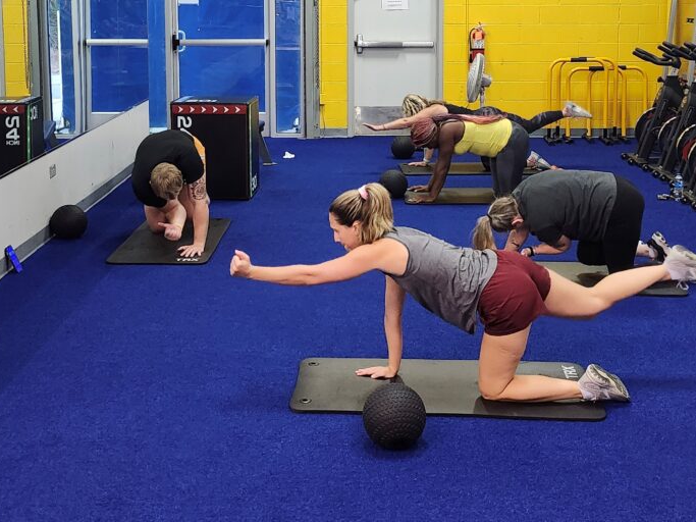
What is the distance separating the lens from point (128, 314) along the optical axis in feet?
17.7

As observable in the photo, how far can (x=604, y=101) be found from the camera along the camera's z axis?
36.3ft

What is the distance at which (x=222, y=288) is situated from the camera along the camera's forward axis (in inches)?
231

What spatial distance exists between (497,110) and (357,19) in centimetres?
355

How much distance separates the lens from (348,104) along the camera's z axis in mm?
11298

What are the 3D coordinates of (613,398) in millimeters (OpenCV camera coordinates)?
(1117, 576, 4170)

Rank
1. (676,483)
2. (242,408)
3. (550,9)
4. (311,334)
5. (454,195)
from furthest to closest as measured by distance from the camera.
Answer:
(550,9)
(454,195)
(311,334)
(242,408)
(676,483)

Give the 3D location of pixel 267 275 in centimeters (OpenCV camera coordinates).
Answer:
(-30, 6, 375)

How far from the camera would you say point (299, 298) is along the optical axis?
5695mm

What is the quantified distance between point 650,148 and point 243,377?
245 inches

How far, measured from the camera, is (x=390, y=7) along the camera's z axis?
1108 cm

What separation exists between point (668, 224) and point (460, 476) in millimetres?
4353

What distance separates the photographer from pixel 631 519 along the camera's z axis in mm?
3272

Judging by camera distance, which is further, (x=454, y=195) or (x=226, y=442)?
(x=454, y=195)

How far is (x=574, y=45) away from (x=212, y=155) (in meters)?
4.85

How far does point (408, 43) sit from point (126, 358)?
23.8 feet

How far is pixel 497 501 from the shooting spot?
134 inches

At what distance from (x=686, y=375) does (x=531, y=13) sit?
23.8 ft

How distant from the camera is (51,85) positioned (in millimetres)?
7843

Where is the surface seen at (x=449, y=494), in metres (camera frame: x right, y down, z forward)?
(0.35, 0.81, 3.44)

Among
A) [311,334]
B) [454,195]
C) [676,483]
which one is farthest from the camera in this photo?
[454,195]

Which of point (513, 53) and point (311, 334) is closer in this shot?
point (311, 334)
